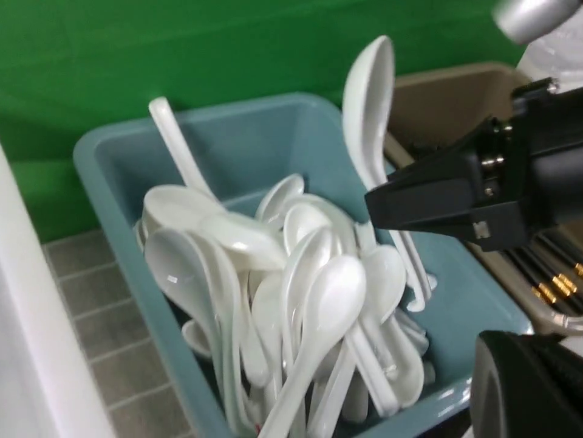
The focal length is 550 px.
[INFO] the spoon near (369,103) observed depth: 30.0 cm.
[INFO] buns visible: No.
